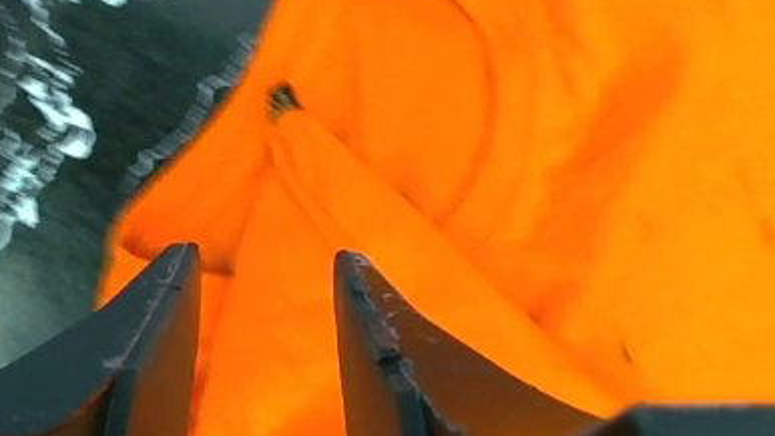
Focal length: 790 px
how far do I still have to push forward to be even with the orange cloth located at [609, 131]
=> About 4.9 in
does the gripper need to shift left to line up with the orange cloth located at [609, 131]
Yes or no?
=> No
